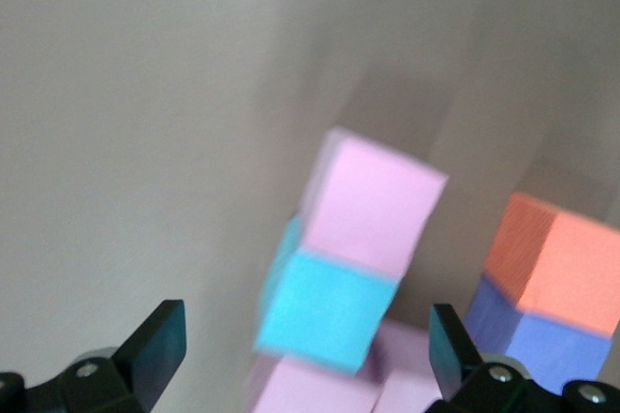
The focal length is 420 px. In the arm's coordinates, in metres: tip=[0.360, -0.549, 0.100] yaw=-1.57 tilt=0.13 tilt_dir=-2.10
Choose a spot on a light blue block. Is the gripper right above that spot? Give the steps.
Light blue block: at (325, 308)
Going straight down, the gripper lands at: (303, 270)
Error right in the picture: about 0.012 m
Error up in the picture: about -0.022 m
Picture right, in the arm's axes = (cos(yaw), sin(yaw)) = (cos(-1.57), sin(-1.57)) = (0.001, -1.000)
Picture up, in the arm's axes = (-sin(yaw), cos(yaw)) = (1.000, 0.001)
Move = error right * picture right + error up * picture up = 0.012 * (0.001, -1.000) + (-0.022) * (1.000, 0.001) = (-0.022, -0.012) m
Target = tip + move = (0.360, -0.549) + (-0.022, -0.012) = (0.338, -0.561) m
Length of the move = sqrt((-0.022)^2 + (-0.012)^2) = 0.025 m
Lined up (within 0.02 m)? 0.025 >= 0.02, so no
